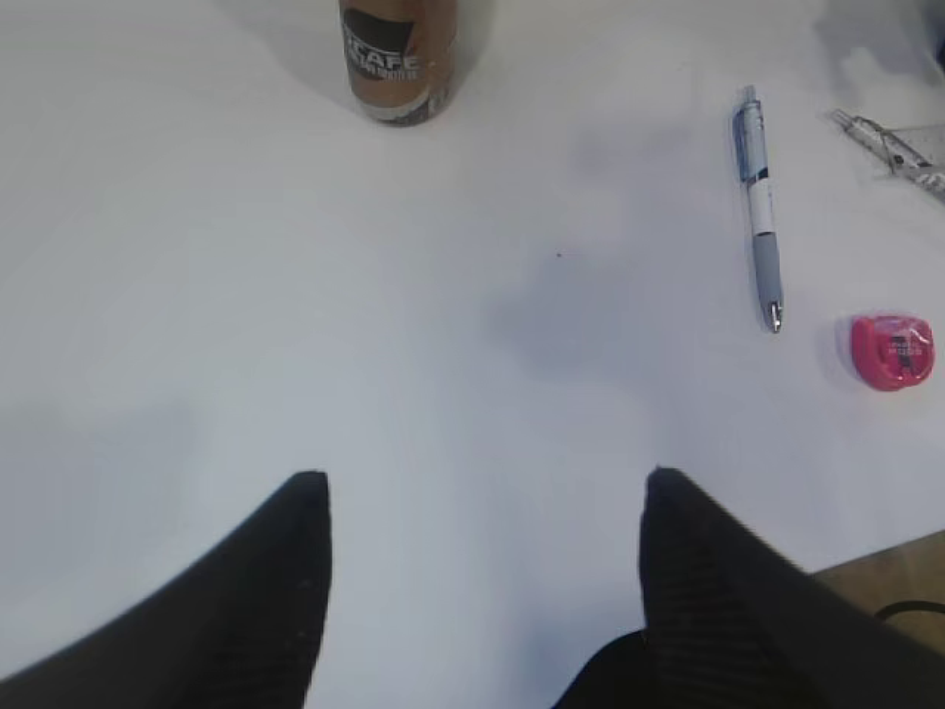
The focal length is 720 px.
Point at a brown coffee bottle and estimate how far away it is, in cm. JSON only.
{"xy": [399, 40], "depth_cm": 33.6}
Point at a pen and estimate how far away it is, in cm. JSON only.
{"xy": [749, 121], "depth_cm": 41.9}
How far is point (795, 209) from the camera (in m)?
0.417
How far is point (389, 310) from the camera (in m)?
0.381
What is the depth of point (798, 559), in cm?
36.6
